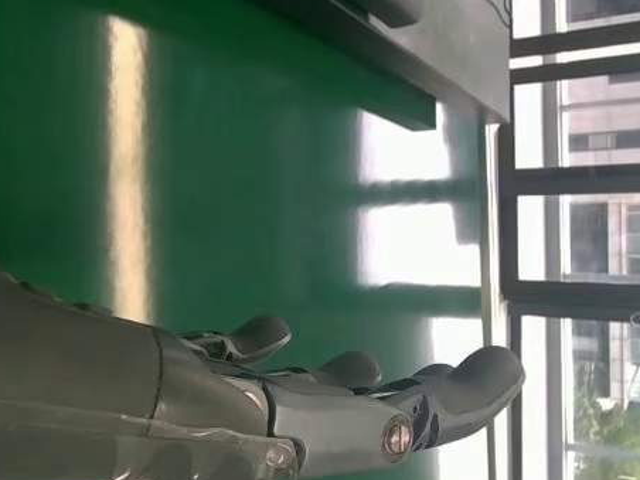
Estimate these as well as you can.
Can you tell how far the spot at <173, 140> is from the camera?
31.5 cm

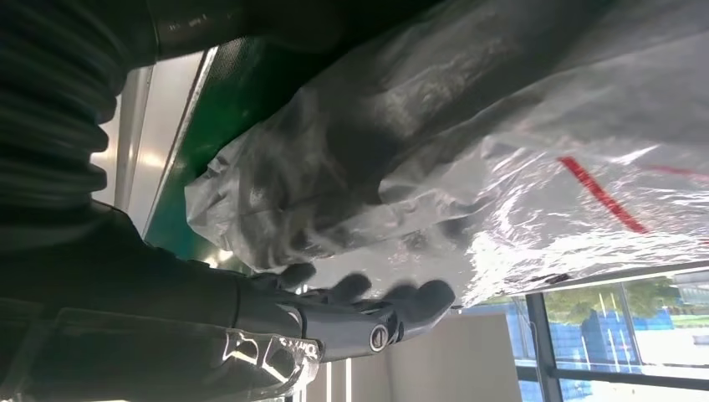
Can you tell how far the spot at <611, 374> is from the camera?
210.4 cm

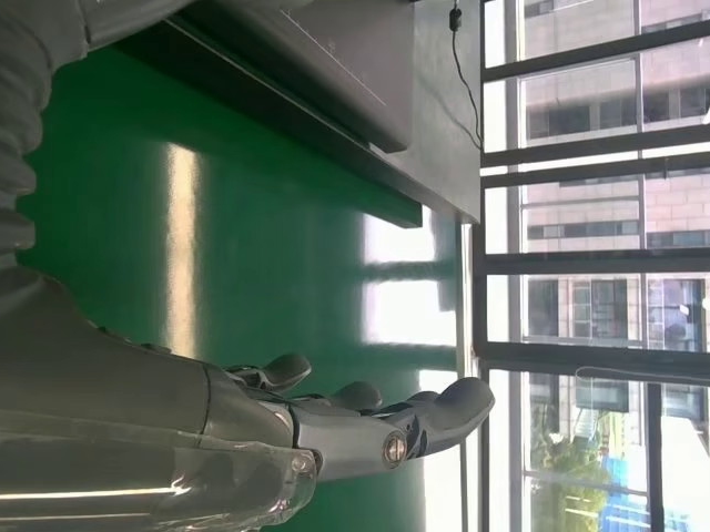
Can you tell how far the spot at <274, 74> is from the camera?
28.3 cm

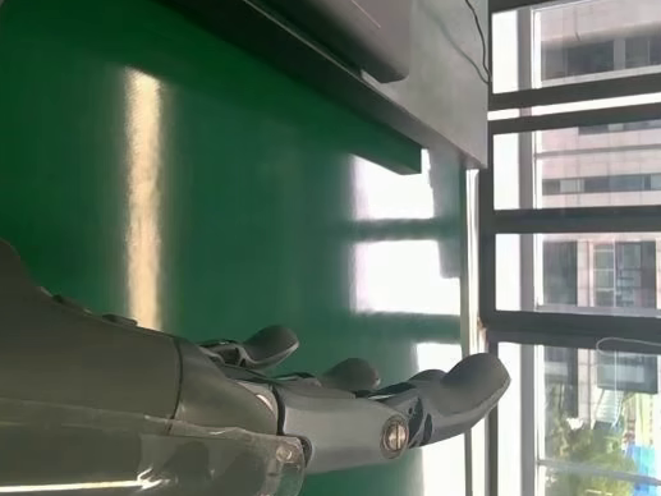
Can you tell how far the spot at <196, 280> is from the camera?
32.9 cm

